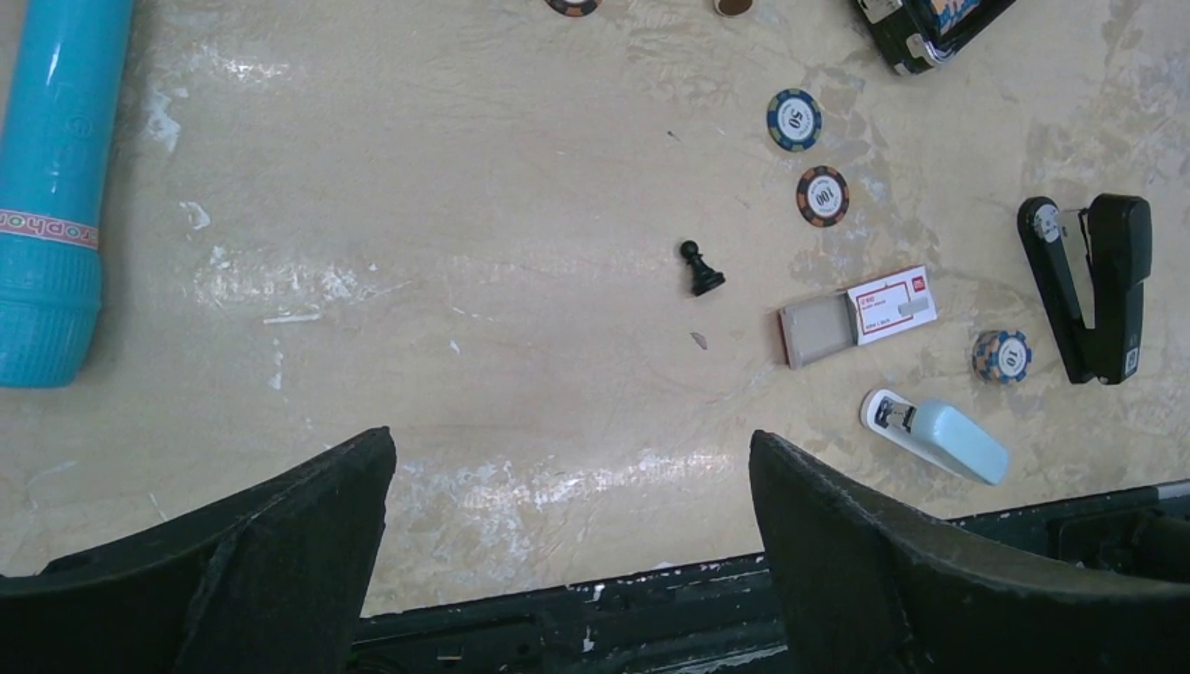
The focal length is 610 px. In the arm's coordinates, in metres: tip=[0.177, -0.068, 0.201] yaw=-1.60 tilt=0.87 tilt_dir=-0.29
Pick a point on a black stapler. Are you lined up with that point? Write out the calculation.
Black stapler: at (1105, 230)
Going straight down, the gripper lands at: (483, 381)
Error right in the picture ≈ 0.409 m
Error up in the picture ≈ 0.098 m
Picture right, in the arm's axes = (cos(yaw), sin(yaw)) = (cos(-1.60), sin(-1.60)) = (-0.029, -1.000)
Picture up, in the arm's axes = (-sin(yaw), cos(yaw)) = (1.000, -0.029)
Move = error right × picture right + error up × picture up = 0.409 × (-0.029, -1.000) + 0.098 × (1.000, -0.029) = (0.086, -0.412) m
Goal = tip + move = (0.177, -0.068) + (0.086, -0.412) = (0.263, -0.480) m
Distance to move = √(0.086² + (-0.412)²) = 0.421 m
Lined up (within 0.02 m)? 0.421 ≥ 0.02, so no
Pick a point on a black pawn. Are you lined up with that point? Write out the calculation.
Black pawn: at (707, 280)
Going straight down, the gripper lands at: (483, 381)
Error right in the picture ≈ 0.128 m
Error up in the picture ≈ 0.059 m
Picture right, in the arm's axes = (cos(yaw), sin(yaw)) = (cos(-1.60), sin(-1.60)) = (-0.029, -1.000)
Picture up, in the arm's axes = (-sin(yaw), cos(yaw)) = (1.000, -0.029)
Move = error right × picture right + error up × picture up = 0.128 × (-0.029, -1.000) + 0.059 × (1.000, -0.029) = (0.055, -0.130) m
Goal = tip + move = (0.177, -0.068) + (0.055, -0.130) = (0.232, -0.198) m
Distance to move = √(0.055² + (-0.130)²) = 0.141 m
Lined up (within 0.02 m)? 0.141 ≥ 0.02, so no
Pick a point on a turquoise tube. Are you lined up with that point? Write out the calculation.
Turquoise tube: at (59, 120)
Going straight down, the gripper lands at: (483, 381)
Error right in the picture ≈ -0.176 m
Error up in the picture ≈ 0.113 m
Picture right, in the arm's axes = (cos(yaw), sin(yaw)) = (cos(-1.60), sin(-1.60)) = (-0.029, -1.000)
Picture up, in the arm's axes = (-sin(yaw), cos(yaw)) = (1.000, -0.029)
Move = error right × picture right + error up × picture up = -0.176 × (-0.029, -1.000) + 0.113 × (1.000, -0.029) = (0.118, 0.173) m
Goal = tip + move = (0.177, -0.068) + (0.118, 0.173) = (0.295, 0.105) m
Distance to move = √(0.118² + 0.173²) = 0.209 m
Lined up (within 0.02 m)? 0.209 ≥ 0.02, so no
